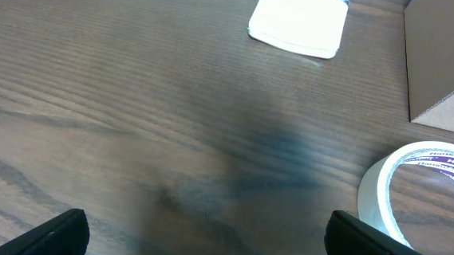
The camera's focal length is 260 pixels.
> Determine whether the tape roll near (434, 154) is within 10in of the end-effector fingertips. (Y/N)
Y
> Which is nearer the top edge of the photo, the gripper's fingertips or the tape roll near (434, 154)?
the tape roll near (434, 154)
